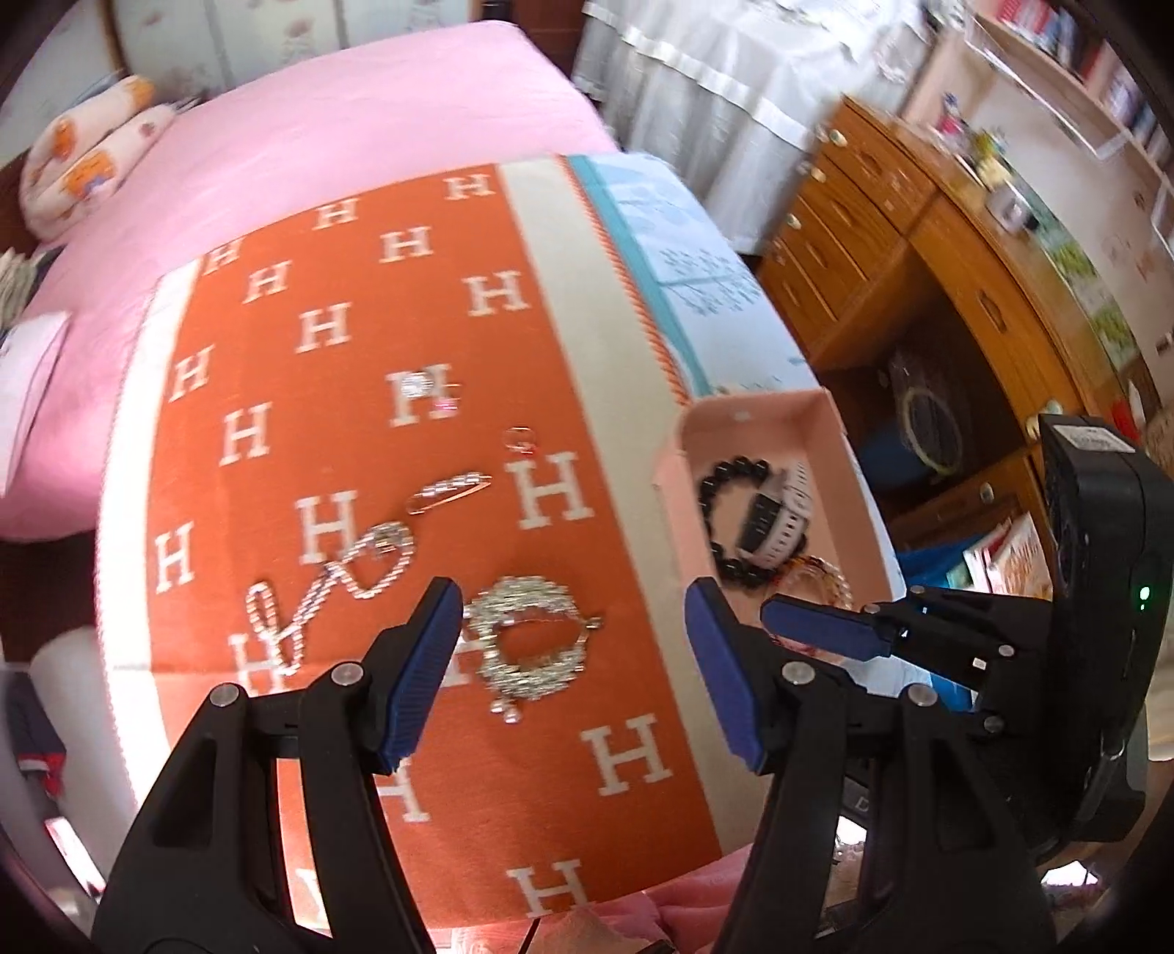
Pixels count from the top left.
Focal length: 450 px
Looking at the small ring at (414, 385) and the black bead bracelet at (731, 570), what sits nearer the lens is the black bead bracelet.
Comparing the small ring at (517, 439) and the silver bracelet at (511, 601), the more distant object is the small ring.
